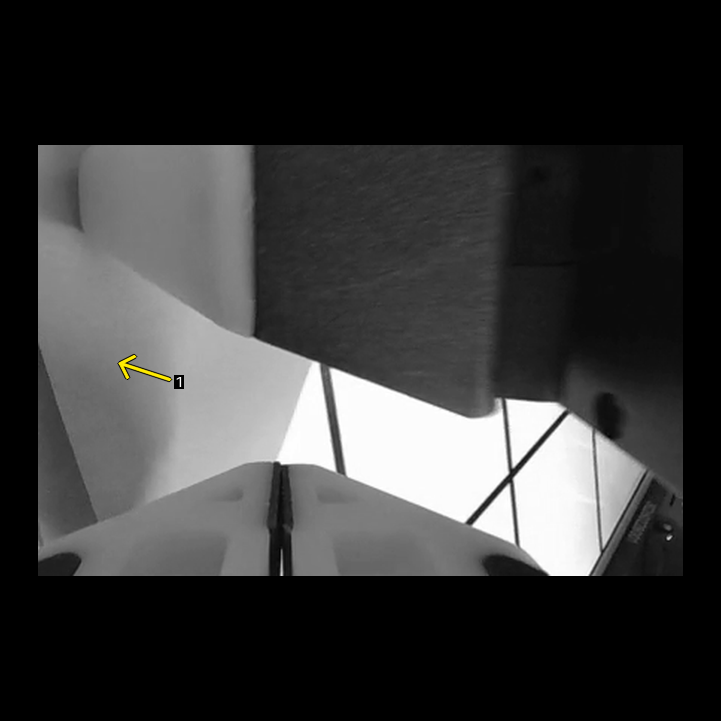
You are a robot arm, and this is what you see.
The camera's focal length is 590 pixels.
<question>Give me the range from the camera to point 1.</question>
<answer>It's about 11.2 centimetres away.</answer>
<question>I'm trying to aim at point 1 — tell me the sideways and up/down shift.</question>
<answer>Slide 3.1 centimetres left and 0.8 centimetres up.</answer>
